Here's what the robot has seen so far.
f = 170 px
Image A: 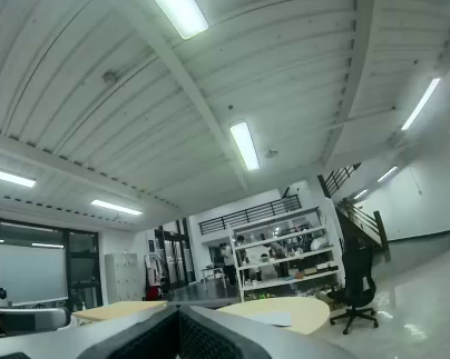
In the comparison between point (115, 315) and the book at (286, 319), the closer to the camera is the book at (286, 319).
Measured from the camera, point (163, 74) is 5 ft away.
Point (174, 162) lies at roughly 9 ft from the camera.
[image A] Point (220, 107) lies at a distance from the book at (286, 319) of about 7 ft.
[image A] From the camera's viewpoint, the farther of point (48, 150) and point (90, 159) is point (90, 159).
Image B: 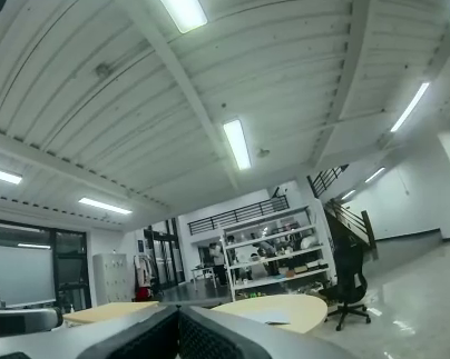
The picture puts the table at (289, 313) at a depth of 3 ft.
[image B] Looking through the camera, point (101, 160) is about 7 ft away.
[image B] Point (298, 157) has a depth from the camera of 13 ft.
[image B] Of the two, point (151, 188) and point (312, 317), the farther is point (151, 188).
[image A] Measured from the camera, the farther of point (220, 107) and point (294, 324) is point (220, 107).
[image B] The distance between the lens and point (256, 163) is 12 ft.
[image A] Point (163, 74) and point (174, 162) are 5 ft apart.
